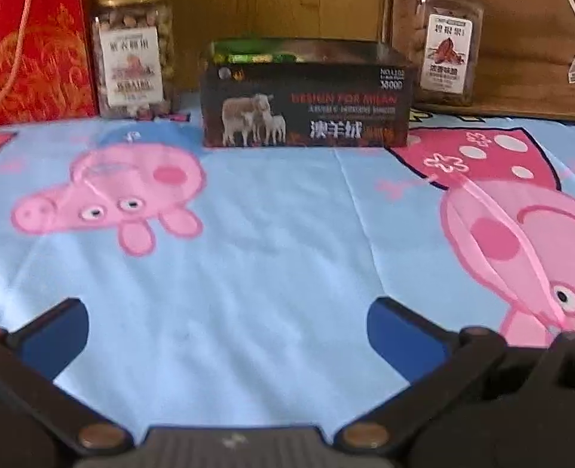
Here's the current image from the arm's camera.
How far back from the lens is the cartoon-pig cloth @ <271, 230>? Answer in a sentence.
Answer:
The range from the camera to the cartoon-pig cloth @ <271, 230> is 0.300 m.
What is the depth separation between the nut jar @ <134, 51> and the brown cushion @ <504, 21>, the farther of the two? Answer in a sentence.
Answer:
The camera's distance to the brown cushion @ <504, 21> is greater than its distance to the nut jar @ <134, 51> by 0.126 m.
What's the z-distance of the red gift bag @ <14, 39> from the camera? Answer in a sentence.
Answer:
From the viewpoint of this photo, the red gift bag @ <14, 39> is 0.379 m away.
